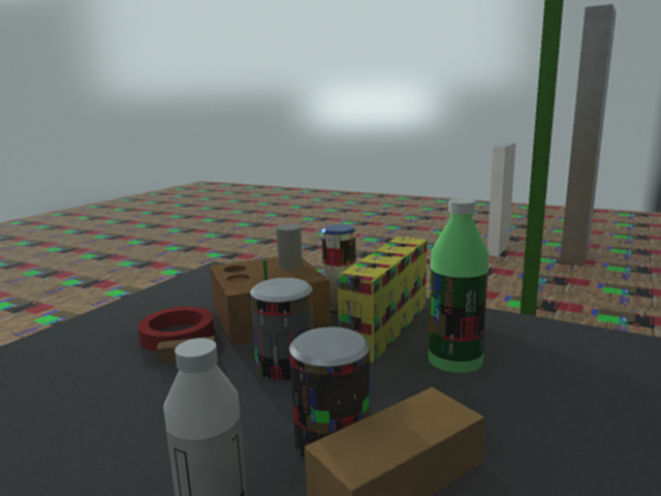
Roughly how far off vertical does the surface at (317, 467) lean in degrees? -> 1
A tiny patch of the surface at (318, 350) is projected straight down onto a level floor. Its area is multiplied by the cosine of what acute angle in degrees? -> 0
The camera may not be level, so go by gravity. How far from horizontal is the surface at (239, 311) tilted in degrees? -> 90
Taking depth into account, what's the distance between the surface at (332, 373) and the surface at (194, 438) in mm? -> 125
